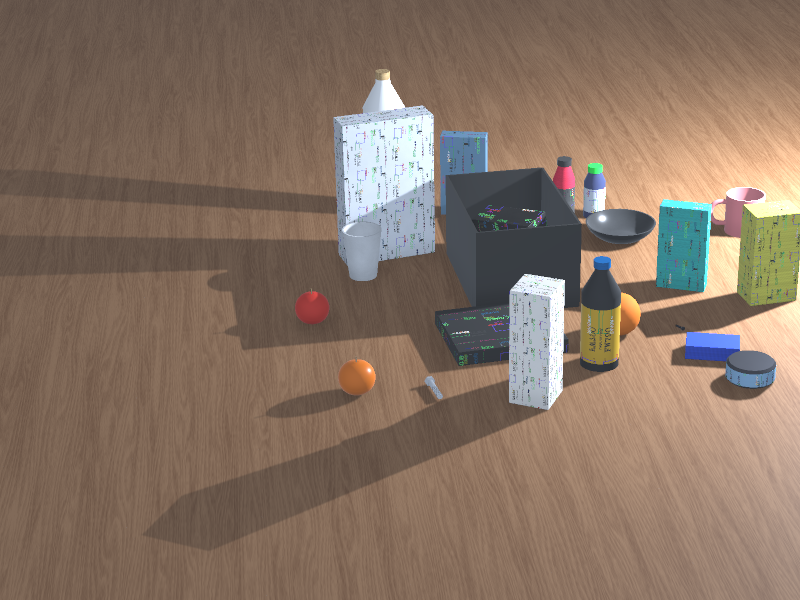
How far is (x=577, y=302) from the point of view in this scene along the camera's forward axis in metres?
3.249

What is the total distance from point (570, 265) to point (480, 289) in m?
0.175

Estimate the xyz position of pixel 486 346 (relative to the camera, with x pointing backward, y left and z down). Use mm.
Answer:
(-3049, -154, 83)

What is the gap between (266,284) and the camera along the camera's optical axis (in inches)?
132.85

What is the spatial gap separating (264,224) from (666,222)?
2.903 ft

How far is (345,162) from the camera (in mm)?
3350

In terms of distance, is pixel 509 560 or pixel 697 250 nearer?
pixel 509 560

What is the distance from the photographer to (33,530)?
8.499ft

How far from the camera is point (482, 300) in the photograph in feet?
10.544

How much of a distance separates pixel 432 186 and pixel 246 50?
59.59 inches

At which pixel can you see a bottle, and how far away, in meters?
[594,190], 3.607 meters

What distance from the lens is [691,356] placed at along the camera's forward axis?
119.90 inches

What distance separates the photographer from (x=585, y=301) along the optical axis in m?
2.972

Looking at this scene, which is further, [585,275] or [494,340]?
[585,275]

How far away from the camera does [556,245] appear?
3.191 meters

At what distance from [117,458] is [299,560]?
17.07 inches

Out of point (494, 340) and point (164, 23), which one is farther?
point (164, 23)

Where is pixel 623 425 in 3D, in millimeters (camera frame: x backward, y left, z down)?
(-2840, -370, 208)
